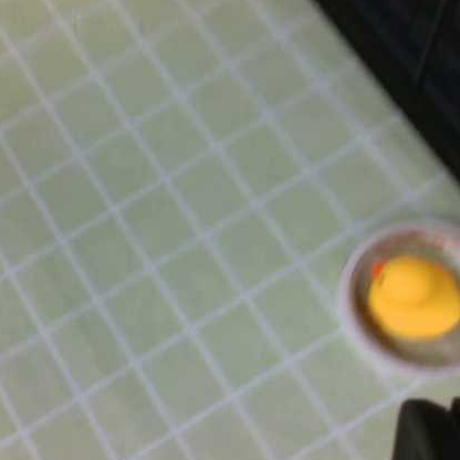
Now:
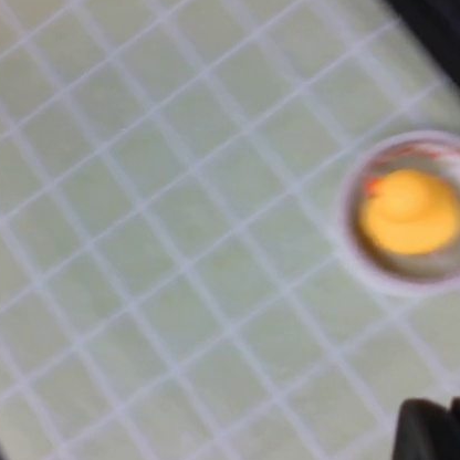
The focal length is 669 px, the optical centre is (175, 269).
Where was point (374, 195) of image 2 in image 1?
[378, 277]
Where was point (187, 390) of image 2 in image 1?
[182, 457]
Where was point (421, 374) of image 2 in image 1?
hidden
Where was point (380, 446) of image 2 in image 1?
out of view
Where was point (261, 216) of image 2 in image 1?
[270, 287]
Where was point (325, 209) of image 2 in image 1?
[333, 286]
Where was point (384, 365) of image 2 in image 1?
[382, 449]
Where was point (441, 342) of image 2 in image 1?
hidden
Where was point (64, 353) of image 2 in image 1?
[64, 407]
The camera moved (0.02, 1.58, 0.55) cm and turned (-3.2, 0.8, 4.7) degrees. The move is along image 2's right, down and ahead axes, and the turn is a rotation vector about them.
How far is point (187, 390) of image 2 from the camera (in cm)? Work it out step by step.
Same point in image 1: (182, 457)
Lens distortion: small
With the camera's turn undone = (182, 457) rotated by (3.2, -0.8, -4.7) degrees = (186, 416)
Disparity in y = 416 - 390 = 26 px
Pixels from centre = 416 - 269 = 147 px
Depth = (focal length × move down - pixels from centre × move ahead) / disparity = (669 × 1.58 - 147 × 0.55) / 26 = (1057.02 - 80.85) / 26 = 976.17 / 26 = 37.5 cm
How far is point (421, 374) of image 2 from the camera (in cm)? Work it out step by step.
Same point in image 1: hidden, so can't triangulate
Estimated depth ≈ 37.2 cm
